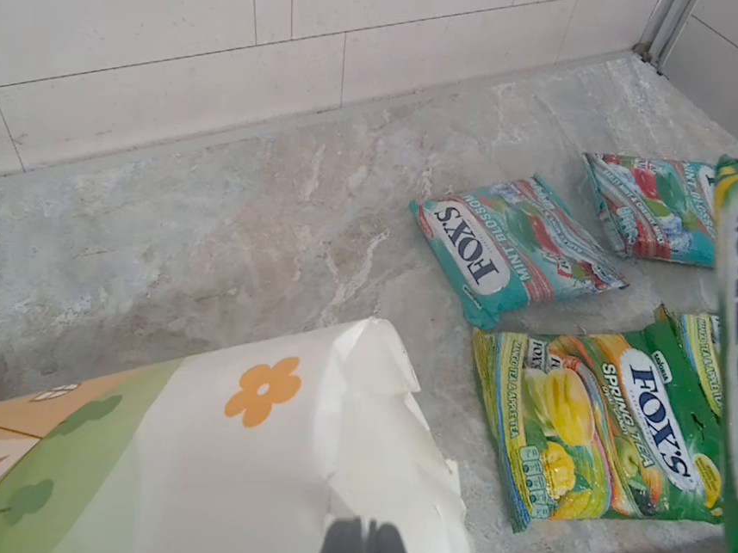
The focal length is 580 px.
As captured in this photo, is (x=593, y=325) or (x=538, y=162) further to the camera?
(x=538, y=162)

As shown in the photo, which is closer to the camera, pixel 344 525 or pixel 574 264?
pixel 344 525

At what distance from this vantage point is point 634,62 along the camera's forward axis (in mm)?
742

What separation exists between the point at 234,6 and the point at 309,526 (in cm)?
49.6

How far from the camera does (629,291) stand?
51.7 centimetres

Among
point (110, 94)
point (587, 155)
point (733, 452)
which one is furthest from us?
point (587, 155)

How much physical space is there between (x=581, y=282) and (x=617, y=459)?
0.140m

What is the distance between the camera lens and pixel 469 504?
398 mm

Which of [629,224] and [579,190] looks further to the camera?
[579,190]

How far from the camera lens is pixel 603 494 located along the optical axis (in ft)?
1.259

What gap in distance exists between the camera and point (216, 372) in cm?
16.5

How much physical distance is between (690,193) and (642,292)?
11.0 cm

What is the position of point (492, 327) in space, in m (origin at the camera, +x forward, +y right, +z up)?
(0.478, 0.100, -0.037)

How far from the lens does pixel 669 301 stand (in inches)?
20.28

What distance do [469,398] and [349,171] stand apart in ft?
0.779

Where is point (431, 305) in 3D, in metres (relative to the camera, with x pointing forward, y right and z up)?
(0.482, 0.051, -0.021)

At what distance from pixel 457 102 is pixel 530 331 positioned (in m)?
0.304

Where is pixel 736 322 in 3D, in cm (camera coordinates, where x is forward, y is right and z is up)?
(19.2, 11.9, -1.3)

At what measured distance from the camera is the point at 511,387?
1.357 ft

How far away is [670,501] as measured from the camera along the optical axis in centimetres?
39.1

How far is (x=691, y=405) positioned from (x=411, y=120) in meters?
0.361

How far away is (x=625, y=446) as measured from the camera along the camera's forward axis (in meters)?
0.399

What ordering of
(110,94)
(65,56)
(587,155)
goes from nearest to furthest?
(65,56)
(110,94)
(587,155)
